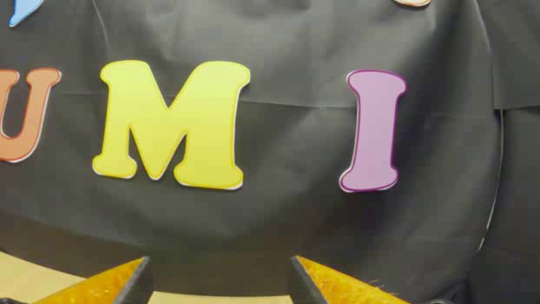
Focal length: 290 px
### From where this photo was taken, how far away is the surface at (314, 220)?
approx. 607 millimeters

### From where this photo was taken, how far away is the surface at (317, 111)?
approx. 598 millimeters

### From where this photo was taken, how far away is the surface at (318, 37)?
approx. 627 millimeters

### From where this photo was taken, how far away is the surface at (51, 116)?
approx. 512 millimeters

### From where this photo was taken, how far away is the surface at (430, 57)?
approx. 641 millimeters

### From where this photo was taken, how far away is the surface at (16, 127)?
approx. 490 millimeters

### is the surface at (299, 173) closer than 1400 millimeters to the camera
yes

### Tell me the distance between the surface at (16, 127) and the surface at (299, 173).
approx. 720 millimeters

